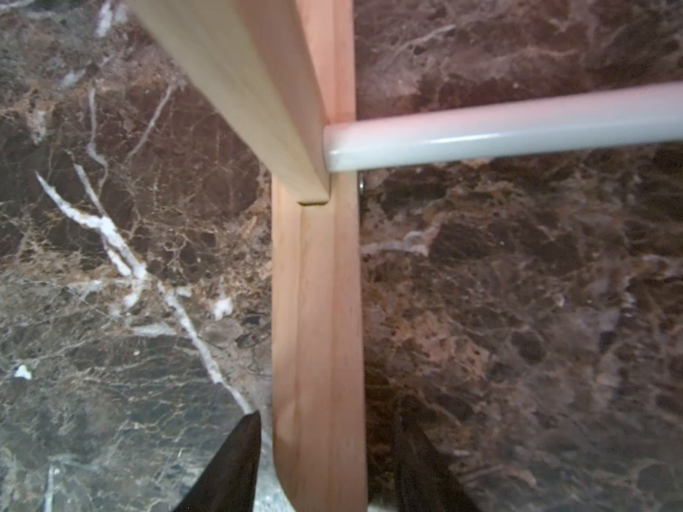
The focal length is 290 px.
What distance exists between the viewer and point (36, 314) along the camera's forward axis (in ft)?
0.396

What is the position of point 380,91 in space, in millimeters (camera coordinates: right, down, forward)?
(15, -58, 111)

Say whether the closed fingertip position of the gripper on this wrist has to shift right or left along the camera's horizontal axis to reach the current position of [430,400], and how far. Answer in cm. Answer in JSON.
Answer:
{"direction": "right", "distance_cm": 3.5}

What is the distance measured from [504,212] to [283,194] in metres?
0.075

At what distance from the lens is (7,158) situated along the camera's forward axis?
132mm

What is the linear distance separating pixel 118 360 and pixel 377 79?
149 mm

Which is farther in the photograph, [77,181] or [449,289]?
[77,181]

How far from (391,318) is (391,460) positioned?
0.044 m

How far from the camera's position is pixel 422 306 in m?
0.100

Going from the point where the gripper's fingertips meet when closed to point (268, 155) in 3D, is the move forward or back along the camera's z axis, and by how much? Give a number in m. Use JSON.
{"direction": "back", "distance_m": 0.028}

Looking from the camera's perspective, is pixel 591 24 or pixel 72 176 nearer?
pixel 591 24

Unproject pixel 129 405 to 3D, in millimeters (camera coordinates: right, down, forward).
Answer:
(-87, 57, 110)

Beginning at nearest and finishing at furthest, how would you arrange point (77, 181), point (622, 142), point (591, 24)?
1. point (622, 142)
2. point (591, 24)
3. point (77, 181)

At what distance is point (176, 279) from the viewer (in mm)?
114

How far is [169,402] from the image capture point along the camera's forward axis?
108 millimetres

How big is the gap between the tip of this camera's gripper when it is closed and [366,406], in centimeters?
1.6

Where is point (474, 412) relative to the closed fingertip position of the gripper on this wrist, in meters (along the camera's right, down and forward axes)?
(0.048, -0.006, 0.001)

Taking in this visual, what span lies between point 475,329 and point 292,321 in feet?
0.199

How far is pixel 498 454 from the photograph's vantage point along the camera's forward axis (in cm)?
9.2

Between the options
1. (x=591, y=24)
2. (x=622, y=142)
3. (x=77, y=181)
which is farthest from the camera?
(x=77, y=181)

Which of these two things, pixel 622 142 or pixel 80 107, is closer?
pixel 622 142

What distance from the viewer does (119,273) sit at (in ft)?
0.385

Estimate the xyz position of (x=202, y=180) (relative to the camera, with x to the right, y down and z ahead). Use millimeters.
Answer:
(-58, -29, 117)

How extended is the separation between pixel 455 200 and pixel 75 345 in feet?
0.542

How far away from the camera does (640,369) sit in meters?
0.091

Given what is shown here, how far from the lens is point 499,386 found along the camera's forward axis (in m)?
0.095

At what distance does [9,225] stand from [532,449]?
23.3cm
